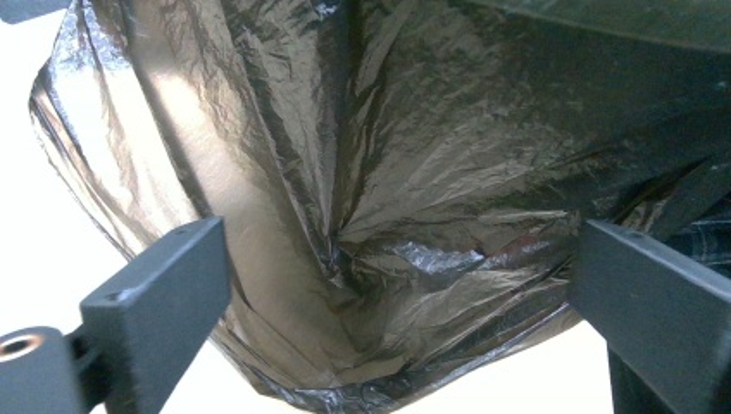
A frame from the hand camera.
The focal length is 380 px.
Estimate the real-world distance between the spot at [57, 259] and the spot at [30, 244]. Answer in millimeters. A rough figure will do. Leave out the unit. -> 22
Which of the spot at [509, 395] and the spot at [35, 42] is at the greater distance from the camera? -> spot at [35, 42]
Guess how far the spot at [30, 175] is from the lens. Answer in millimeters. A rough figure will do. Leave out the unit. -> 260
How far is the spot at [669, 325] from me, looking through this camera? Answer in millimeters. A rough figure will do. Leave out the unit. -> 62
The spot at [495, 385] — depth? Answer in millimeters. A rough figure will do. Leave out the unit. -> 210
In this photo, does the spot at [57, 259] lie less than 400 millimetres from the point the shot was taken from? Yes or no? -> yes
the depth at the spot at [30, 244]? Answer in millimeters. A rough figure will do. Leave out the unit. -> 225
